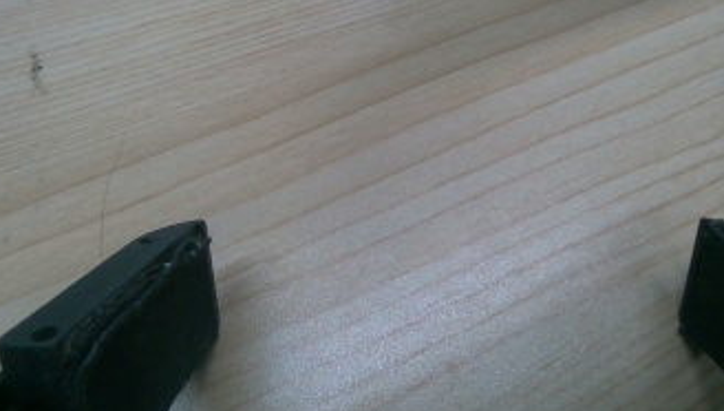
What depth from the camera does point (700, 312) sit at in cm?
8.1

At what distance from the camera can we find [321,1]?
14.4cm

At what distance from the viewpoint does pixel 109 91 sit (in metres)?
0.132

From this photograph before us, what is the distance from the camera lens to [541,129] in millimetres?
122

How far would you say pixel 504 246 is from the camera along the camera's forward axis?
0.357ft

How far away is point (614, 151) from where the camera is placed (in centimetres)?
11.9

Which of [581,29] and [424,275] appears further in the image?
[581,29]

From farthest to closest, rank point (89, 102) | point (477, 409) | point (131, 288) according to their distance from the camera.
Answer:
point (89, 102)
point (477, 409)
point (131, 288)

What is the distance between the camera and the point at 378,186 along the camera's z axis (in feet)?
0.383

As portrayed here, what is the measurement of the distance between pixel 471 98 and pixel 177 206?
79 millimetres

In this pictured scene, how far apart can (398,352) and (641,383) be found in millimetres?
51

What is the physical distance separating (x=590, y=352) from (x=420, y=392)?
0.038 meters

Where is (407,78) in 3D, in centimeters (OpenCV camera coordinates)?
(1.3, -3.5, 13.1)

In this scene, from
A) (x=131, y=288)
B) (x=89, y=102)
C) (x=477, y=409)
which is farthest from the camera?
(x=89, y=102)

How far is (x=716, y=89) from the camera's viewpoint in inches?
4.94

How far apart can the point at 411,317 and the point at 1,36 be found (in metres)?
0.140

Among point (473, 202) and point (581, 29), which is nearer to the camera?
point (473, 202)

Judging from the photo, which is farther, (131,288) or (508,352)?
(508,352)

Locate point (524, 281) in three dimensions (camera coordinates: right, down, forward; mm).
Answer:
(37, 17, 105)

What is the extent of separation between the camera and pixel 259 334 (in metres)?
0.103

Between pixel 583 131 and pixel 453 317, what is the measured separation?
0.200 feet

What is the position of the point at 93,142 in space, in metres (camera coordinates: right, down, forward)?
(-0.067, -0.016, 0.125)
